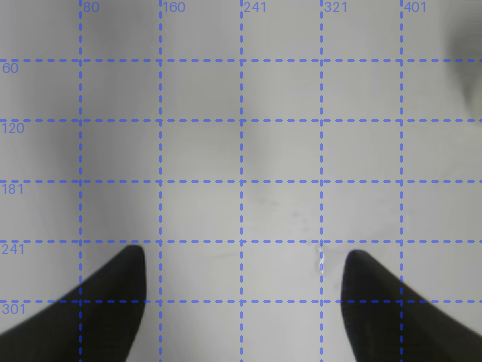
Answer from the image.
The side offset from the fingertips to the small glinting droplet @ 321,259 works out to 5.7 cm right.
